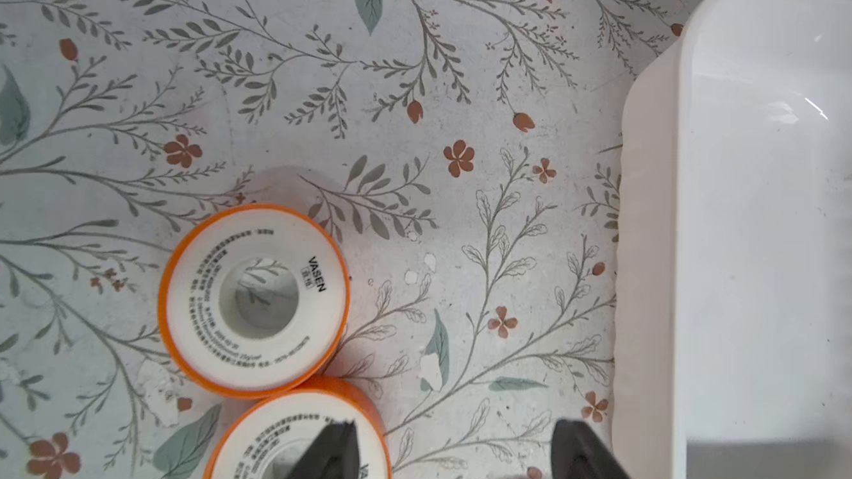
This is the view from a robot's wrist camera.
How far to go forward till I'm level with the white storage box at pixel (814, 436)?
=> Approximately 8.6 centimetres
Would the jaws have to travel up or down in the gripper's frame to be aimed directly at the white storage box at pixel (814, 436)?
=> Down
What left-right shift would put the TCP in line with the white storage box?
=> Right 18.1 centimetres
